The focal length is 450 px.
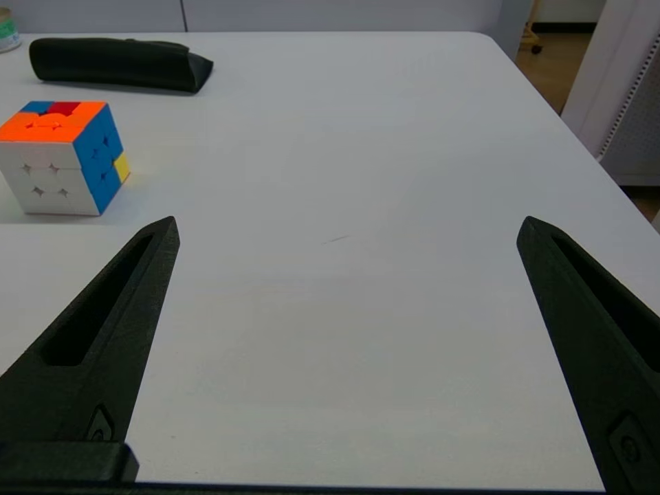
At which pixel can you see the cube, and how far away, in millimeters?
(57, 155), 290 millimeters

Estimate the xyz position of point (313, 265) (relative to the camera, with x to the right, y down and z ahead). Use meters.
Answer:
(-0.012, 0.012, 0.310)

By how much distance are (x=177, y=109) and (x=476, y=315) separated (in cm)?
34.2

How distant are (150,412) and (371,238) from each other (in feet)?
0.61

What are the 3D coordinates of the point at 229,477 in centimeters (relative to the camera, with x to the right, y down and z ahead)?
(-5.1, 11.6, 22.0)

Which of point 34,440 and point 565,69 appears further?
point 565,69

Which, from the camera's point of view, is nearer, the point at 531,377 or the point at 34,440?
the point at 34,440

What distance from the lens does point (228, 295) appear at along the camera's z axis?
0.29m

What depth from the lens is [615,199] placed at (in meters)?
0.36

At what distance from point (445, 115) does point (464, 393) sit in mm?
285

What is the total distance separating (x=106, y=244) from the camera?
31.5cm

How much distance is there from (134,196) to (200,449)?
0.689 ft

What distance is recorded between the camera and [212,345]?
267 mm

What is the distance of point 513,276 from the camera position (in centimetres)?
30.9

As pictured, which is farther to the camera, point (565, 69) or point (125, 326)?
point (565, 69)

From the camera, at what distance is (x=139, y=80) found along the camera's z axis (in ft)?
1.49

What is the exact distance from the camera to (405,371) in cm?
26.1

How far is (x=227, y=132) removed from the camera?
16.24 inches
